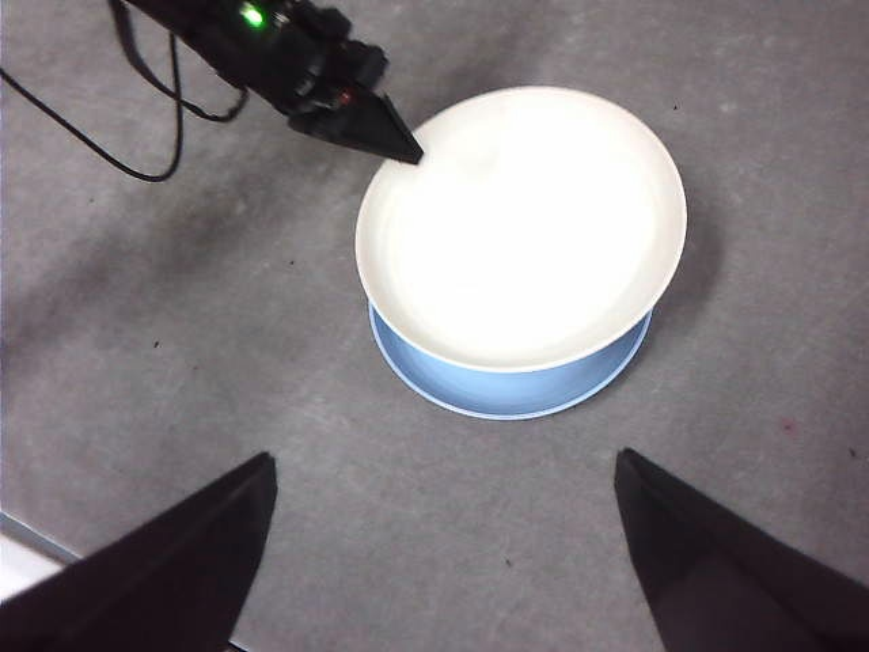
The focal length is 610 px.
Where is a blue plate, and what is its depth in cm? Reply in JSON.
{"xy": [508, 386], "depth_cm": 41.5}
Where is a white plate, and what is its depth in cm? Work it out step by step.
Position in the image: (523, 223)
Edge pixels: (373, 304), (669, 156)
Size in pixels = √((669 − 373)² + (304 − 156)²) = 331 px
Physical size ≈ 20.5 cm
Distance = focal length × physical size / size in pixels = 610 × 20.5 / 331 = 37.8 cm
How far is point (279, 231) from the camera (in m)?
0.510
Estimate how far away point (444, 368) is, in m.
0.429
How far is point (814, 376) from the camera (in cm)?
39.5
